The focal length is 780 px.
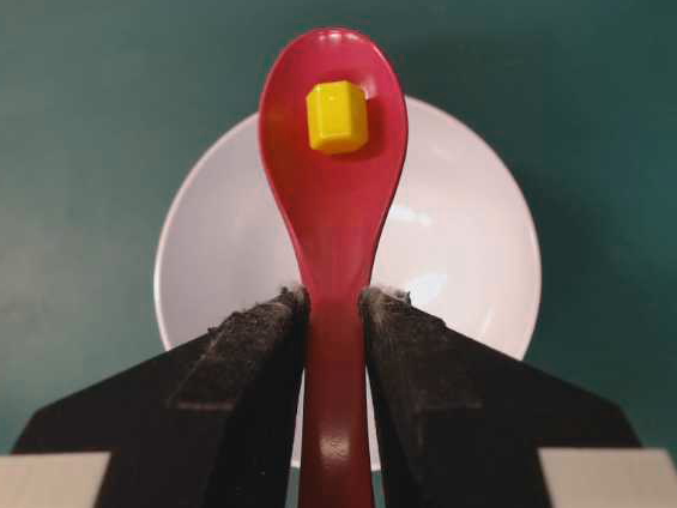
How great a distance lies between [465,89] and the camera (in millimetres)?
390

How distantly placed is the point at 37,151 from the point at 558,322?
27.8 centimetres

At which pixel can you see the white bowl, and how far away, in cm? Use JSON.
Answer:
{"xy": [472, 241], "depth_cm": 34.6}

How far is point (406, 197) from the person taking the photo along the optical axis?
0.37 meters

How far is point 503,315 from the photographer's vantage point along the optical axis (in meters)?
0.32

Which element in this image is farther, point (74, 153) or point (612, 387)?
point (74, 153)

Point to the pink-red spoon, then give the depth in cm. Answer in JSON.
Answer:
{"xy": [333, 206], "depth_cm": 17.1}

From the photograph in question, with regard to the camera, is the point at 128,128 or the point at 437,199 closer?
the point at 437,199

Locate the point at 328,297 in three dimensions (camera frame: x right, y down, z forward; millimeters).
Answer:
(-2, 9, 163)

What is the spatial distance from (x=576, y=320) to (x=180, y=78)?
233 mm

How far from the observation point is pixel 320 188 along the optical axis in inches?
6.77

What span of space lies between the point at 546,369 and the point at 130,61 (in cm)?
26.3

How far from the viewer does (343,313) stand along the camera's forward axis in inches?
6.35

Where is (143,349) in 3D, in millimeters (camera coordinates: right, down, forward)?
(-96, 47, 383)

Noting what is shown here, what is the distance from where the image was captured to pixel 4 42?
16.69 inches

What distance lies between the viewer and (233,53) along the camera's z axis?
40.7 centimetres

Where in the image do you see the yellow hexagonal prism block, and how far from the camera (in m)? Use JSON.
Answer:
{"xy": [336, 116], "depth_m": 0.170}

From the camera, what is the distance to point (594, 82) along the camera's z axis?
1.259 ft

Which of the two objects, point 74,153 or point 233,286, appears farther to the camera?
point 74,153

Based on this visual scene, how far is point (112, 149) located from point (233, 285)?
0.364 ft
